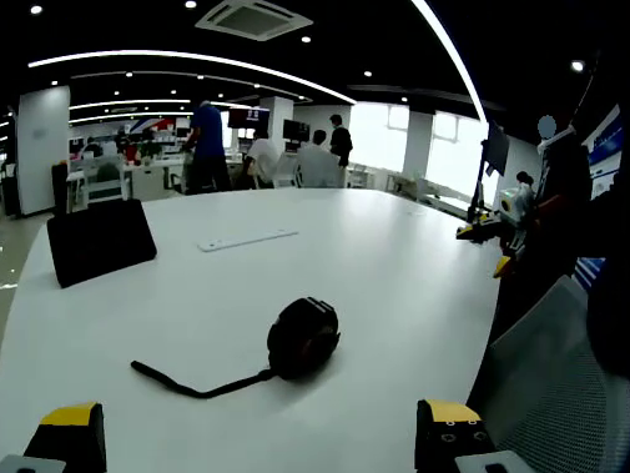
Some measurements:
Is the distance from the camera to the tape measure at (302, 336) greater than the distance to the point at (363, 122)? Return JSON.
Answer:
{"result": false}
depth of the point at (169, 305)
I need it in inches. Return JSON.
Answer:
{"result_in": 14.2}
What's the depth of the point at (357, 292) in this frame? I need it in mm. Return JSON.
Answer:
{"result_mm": 498}
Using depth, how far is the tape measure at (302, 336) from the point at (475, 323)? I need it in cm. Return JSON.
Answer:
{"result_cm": 40.0}
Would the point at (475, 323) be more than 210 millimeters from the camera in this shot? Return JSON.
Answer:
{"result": true}
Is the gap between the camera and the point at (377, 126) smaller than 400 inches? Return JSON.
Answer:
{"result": true}
